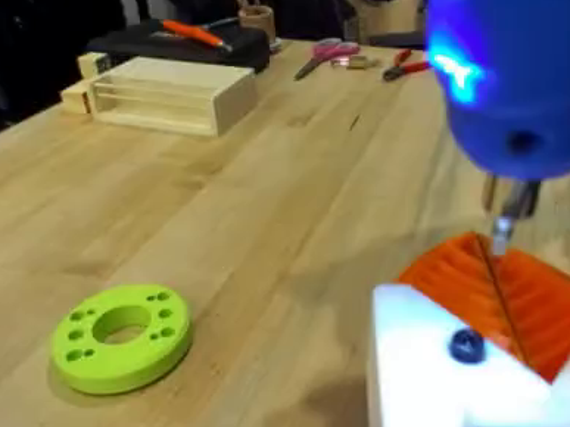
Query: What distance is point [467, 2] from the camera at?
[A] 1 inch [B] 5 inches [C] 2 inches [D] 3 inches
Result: [D]
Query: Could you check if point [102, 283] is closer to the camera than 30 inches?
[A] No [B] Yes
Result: [B]
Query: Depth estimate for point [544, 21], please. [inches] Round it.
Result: 3 inches
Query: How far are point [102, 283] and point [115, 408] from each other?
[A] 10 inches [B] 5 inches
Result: [B]
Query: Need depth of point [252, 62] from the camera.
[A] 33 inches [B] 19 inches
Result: [A]
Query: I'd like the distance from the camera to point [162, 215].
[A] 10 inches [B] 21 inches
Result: [B]
